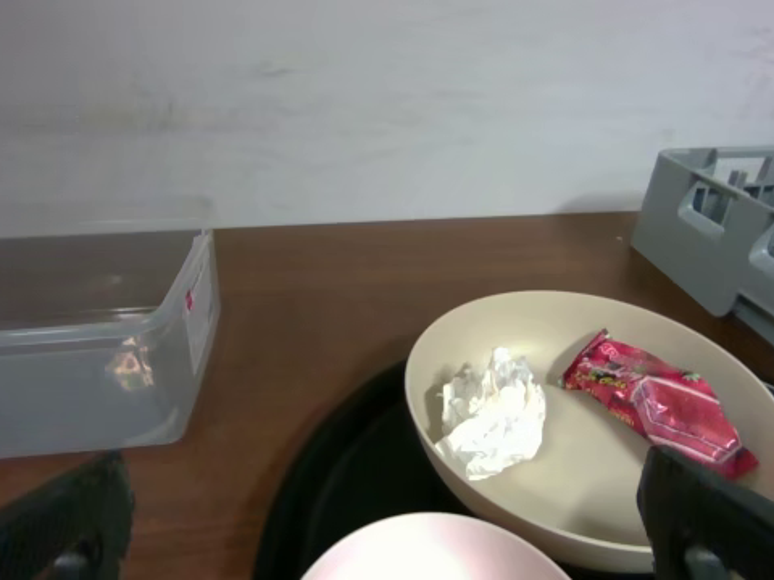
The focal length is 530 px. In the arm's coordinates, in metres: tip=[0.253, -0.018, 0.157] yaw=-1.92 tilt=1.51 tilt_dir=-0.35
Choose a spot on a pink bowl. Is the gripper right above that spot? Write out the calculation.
Pink bowl: at (436, 555)
Where the gripper would land: below the picture
Gap right in the picture: about 0.021 m
Gap up in the picture: about 0.070 m
Picture right, in the arm's axes = (cos(yaw), sin(yaw)) = (cos(-1.92), sin(-1.92)) = (-0.342, -0.940)
Picture up, in the arm's axes = (-sin(yaw), cos(yaw)) = (0.940, -0.342)
Move = gap right * picture right + gap up * picture up = 0.021 * (-0.342, -0.940) + 0.070 * (0.940, -0.342) = (0.059, -0.044) m
Goal = tip + move = (0.253, -0.018) + (0.059, -0.044) = (0.312, -0.062) m
Length of the move = sqrt(0.059^2 + (-0.044)^2) = 0.074 m
Lined up (within 0.02 m)? 0.074 >= 0.02, so no
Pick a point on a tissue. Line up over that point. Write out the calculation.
Tissue: at (494, 414)
Where the gripper would land: below the picture
Gap right in the picture: about 0.059 m
Gap up in the picture: about 0.149 m
Picture right, in the arm's axes = (cos(yaw), sin(yaw)) = (cos(-1.92), sin(-1.92)) = (-0.342, -0.940)
Picture up, in the arm's axes = (-sin(yaw), cos(yaw)) = (0.940, -0.342)
Move = gap right * picture right + gap up * picture up = 0.059 * (-0.342, -0.940) + 0.149 * (0.940, -0.342) = (0.120, -0.106) m
Goal = tip + move = (0.253, -0.018) + (0.120, -0.106) = (0.373, -0.124) m
Length of the move = sqrt(0.120^2 + (-0.106)^2) = 0.160 m
Already lined up (within 0.02 m)? 0.160 >= 0.02, so no
